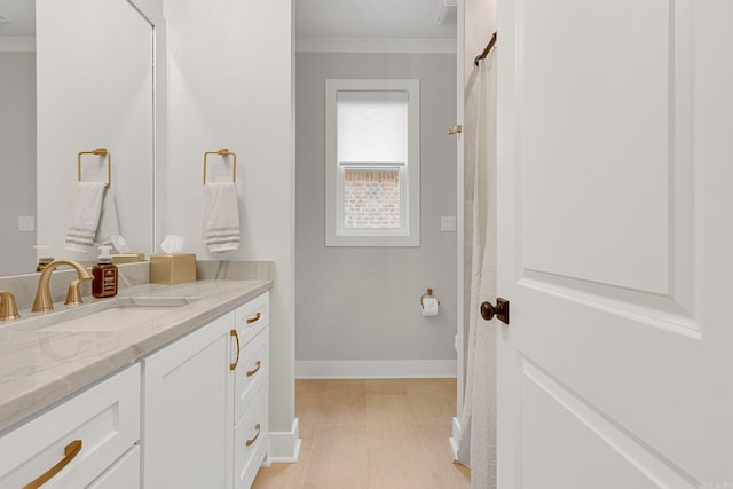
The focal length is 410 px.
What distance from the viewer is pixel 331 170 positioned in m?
3.22

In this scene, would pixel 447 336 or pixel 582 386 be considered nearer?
pixel 582 386

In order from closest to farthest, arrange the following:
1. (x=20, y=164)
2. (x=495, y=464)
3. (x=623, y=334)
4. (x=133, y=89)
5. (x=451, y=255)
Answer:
(x=623, y=334) < (x=20, y=164) < (x=495, y=464) < (x=133, y=89) < (x=451, y=255)

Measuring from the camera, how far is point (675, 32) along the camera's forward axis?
52 cm

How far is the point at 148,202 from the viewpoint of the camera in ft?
6.48

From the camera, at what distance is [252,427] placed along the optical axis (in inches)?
68.6

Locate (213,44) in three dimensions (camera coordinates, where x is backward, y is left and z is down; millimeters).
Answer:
(-2090, 785, -1029)

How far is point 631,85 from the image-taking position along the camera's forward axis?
1.97ft

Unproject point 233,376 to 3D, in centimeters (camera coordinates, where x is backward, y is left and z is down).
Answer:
(-149, 49, 48)

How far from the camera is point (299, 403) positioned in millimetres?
2775

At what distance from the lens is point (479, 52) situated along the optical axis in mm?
1818

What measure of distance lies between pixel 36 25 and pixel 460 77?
172cm

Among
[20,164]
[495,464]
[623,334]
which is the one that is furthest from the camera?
[495,464]

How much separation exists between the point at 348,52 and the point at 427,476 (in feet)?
9.66

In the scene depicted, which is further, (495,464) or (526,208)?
(495,464)

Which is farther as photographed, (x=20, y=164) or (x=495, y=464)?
(x=495, y=464)

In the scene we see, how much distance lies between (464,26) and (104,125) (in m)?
1.70

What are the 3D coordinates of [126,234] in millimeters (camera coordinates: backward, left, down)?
(-1815, 1070, -46)

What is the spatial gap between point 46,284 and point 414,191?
2.48 metres

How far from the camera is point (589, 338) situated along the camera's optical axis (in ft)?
2.31

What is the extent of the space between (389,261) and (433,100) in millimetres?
1327

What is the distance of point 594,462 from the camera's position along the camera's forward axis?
69 cm

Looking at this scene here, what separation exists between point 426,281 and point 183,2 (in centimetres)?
238
